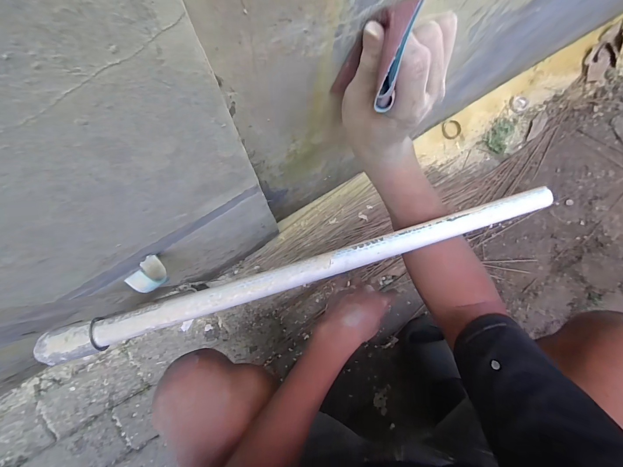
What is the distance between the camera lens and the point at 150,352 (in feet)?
2.11

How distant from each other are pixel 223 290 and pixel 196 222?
68 mm

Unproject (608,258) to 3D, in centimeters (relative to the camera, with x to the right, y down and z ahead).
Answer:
(76.1, 6.5, 74.8)

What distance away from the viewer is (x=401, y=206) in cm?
30.5

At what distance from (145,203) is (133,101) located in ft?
0.29

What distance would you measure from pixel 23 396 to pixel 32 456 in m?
0.12

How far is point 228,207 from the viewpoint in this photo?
28.0 cm

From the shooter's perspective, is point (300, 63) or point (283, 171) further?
point (283, 171)

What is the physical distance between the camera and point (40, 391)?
600mm

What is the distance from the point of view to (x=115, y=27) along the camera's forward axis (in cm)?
8.2

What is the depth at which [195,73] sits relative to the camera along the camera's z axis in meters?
0.11

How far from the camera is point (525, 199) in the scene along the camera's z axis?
0.946 feet

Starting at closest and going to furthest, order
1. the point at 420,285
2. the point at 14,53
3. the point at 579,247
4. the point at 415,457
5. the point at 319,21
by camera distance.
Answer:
the point at 14,53 < the point at 319,21 < the point at 420,285 < the point at 415,457 < the point at 579,247

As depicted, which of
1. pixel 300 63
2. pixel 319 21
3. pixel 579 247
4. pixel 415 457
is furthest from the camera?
pixel 579 247

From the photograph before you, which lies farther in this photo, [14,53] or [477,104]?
[477,104]

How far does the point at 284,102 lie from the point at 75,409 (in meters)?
0.77

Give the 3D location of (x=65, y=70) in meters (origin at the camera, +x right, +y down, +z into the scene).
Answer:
(-0.071, -0.047, 0.084)

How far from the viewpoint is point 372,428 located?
0.67 m

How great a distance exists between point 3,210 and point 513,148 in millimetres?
964

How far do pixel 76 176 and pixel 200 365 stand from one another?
32.1 centimetres

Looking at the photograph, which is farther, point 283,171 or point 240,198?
point 283,171

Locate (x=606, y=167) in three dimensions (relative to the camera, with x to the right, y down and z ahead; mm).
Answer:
(795, -178, 788)

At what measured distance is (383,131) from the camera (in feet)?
0.77
